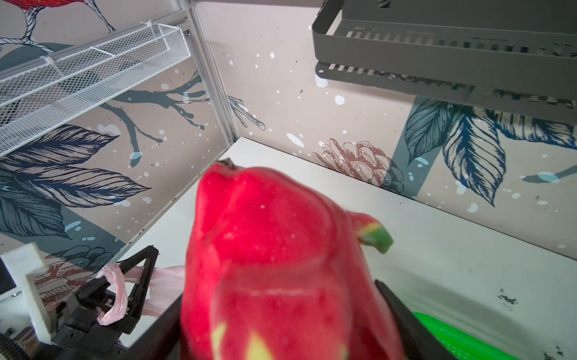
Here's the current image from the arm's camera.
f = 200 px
Along the camera's viewing axis, pixel (202, 136) is 68.9 cm out.
Along the camera's viewing axis, pixel (73, 125) is 41.3 cm out.
Along the camera's viewing axis, pixel (356, 23) is 32.4 cm out.
